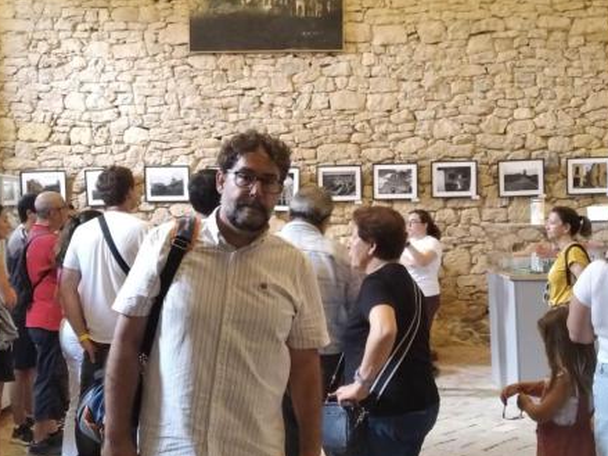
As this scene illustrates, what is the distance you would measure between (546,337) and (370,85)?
20.9 ft

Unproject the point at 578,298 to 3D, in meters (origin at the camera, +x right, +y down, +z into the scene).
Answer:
(1.06, 0.27, 2.72)

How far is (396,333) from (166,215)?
262 inches

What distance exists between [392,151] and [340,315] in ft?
19.6

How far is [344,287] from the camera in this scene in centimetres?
306

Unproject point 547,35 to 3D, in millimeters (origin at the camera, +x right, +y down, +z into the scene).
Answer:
(3006, -2374, 8688)

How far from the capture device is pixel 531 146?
867 cm

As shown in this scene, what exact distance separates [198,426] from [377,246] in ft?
3.76

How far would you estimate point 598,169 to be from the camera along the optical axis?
28.1ft

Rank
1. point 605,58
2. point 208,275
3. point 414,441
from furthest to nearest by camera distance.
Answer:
1. point 605,58
2. point 414,441
3. point 208,275

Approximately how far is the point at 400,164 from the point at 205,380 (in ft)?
23.6

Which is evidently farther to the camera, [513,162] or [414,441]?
[513,162]

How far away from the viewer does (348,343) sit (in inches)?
109

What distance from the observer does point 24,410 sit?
4.89 m

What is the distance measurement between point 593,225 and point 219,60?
16.1 ft

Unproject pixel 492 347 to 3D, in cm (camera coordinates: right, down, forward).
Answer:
(182, 115, 676)

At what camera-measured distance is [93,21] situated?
8.85 m

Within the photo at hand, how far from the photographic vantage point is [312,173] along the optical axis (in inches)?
347

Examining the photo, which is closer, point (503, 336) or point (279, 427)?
point (279, 427)

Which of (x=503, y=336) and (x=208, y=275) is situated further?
(x=503, y=336)

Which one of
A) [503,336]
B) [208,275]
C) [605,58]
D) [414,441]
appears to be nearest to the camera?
[208,275]

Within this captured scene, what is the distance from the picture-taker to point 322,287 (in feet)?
9.97

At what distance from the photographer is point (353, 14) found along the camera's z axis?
8823mm
